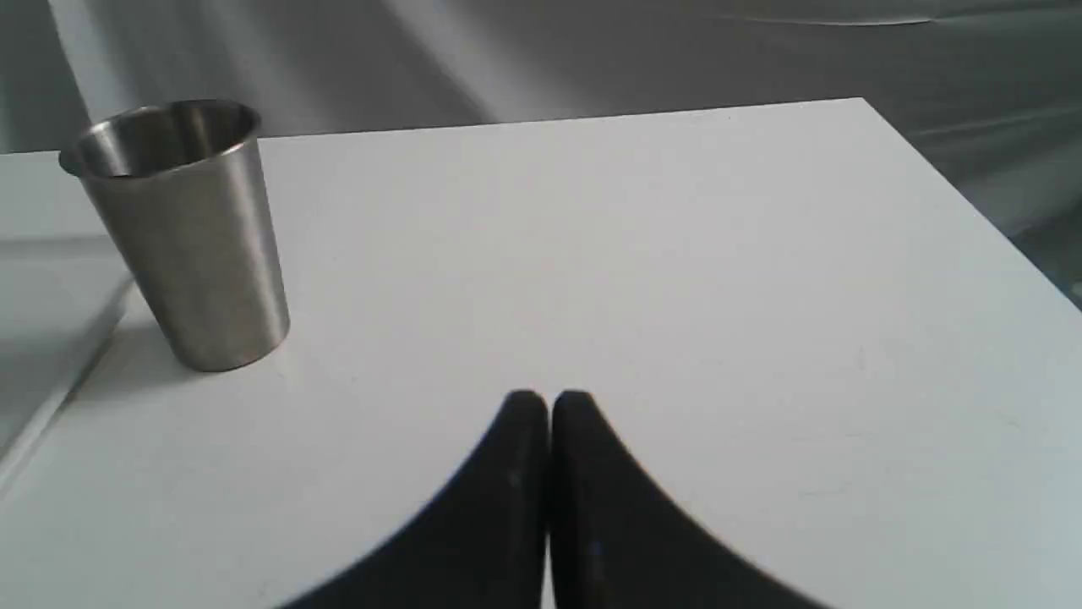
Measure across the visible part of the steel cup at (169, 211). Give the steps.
Physical size ≈ 13.8 cm
Edge pixels: (153, 106), (195, 369)
Apparent size = sqrt((195 - 153)^2 + (369 - 106)^2) = 266 px
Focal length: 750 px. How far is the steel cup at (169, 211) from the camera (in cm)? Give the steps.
Distance = focal length * physical size / apparent size = 750 * 13.8 / 266 = 38.9 cm
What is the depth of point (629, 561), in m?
0.069
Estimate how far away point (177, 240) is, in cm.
35.8
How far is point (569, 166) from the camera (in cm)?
62.6
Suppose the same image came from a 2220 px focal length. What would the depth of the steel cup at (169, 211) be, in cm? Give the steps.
Distance = focal length * physical size / apparent size = 2220 * 13.8 / 266 = 115.2 cm
